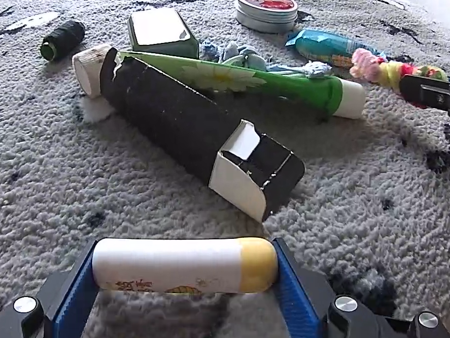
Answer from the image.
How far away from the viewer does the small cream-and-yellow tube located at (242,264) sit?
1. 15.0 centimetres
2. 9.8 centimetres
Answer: 2. 9.8 centimetres
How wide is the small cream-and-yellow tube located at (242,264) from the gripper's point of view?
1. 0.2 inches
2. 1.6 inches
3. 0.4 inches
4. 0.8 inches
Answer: 4. 0.8 inches
